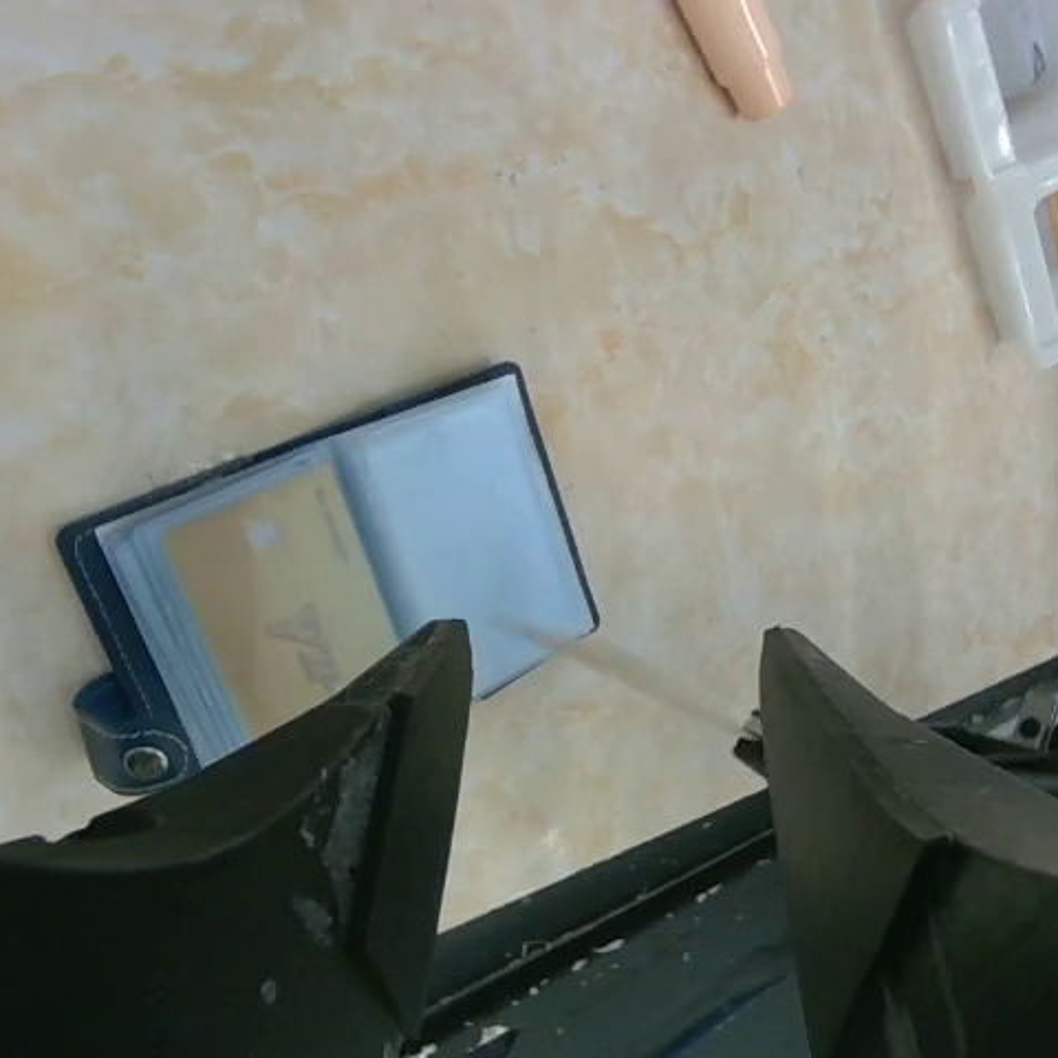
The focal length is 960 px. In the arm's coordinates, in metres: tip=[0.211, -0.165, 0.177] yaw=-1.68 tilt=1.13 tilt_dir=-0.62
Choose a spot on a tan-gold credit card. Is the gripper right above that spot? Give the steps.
Tan-gold credit card: pixel (272, 567)
Going straight down, the gripper lands at: (201, 614)
Gap right in the picture ≈ 0.019 m
Gap up in the picture ≈ 0.012 m
Picture right, in the arm's axes = (cos(yaw), sin(yaw)) = (cos(-1.68), sin(-1.68)) = (-0.109, -0.994)
Picture up, in the arm's axes = (-sin(yaw), cos(yaw)) = (0.994, -0.109)
Move = gap right * picture right + gap up * picture up = 0.019 * (-0.109, -0.994) + 0.012 * (0.994, -0.109) = (0.010, -0.020) m
Target = tip + move = (0.211, -0.165) + (0.010, -0.020) = (0.221, -0.185) m
Length of the move = sqrt(0.010^2 + (-0.020)^2) = 0.022 m
Lined up (within 0.02 m)? 0.022 >= 0.02, so no
